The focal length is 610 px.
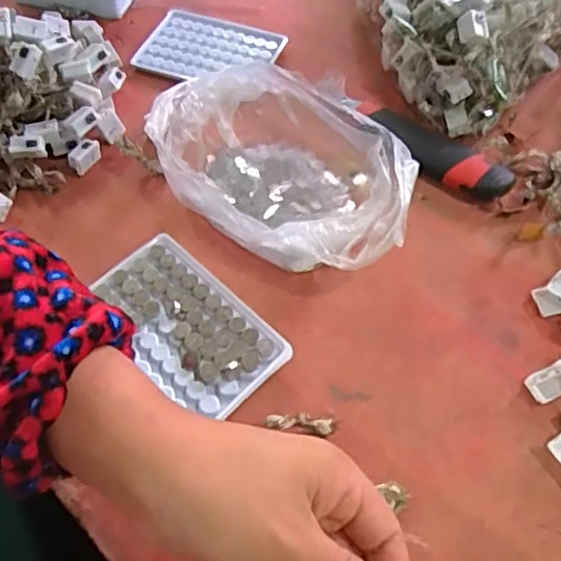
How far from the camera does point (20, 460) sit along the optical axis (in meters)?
0.25

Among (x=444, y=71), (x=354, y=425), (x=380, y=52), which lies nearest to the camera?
(x=354, y=425)

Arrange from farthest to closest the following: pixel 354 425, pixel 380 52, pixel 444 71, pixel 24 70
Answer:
pixel 380 52, pixel 444 71, pixel 24 70, pixel 354 425

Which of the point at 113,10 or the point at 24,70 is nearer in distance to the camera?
the point at 24,70

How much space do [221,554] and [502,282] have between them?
0.29 m

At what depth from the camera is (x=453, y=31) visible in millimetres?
494

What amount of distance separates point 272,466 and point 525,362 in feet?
0.77

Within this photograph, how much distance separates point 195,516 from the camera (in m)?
0.25

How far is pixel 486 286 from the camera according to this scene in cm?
45.2

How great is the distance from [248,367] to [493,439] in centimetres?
15.4

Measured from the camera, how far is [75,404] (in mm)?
254

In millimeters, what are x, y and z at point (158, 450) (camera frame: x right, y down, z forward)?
(-49, 65, 249)

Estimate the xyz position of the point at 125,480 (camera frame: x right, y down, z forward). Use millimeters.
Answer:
(-63, 78, 253)

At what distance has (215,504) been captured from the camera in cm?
24.5

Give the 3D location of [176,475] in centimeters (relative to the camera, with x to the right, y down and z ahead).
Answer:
(-4.1, 7.3, 24.6)

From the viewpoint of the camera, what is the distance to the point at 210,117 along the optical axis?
0.47 m

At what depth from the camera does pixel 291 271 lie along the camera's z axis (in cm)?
44.6

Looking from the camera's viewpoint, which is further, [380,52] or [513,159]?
[380,52]

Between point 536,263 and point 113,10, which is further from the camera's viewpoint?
point 113,10

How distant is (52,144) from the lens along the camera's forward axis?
480 millimetres

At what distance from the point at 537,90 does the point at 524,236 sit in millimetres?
175

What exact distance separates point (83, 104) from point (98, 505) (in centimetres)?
30.4

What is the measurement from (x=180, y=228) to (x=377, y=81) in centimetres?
24.2
